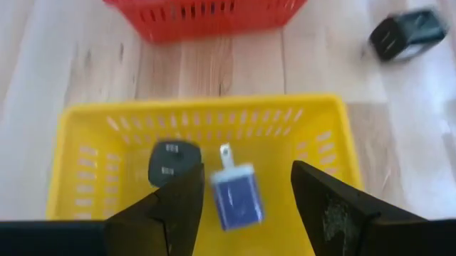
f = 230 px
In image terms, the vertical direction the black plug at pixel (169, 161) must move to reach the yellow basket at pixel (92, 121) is up.
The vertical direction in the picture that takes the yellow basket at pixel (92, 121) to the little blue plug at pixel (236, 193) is down.
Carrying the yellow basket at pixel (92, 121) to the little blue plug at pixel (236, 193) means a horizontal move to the right in the frame.
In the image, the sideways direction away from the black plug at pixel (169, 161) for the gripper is right.
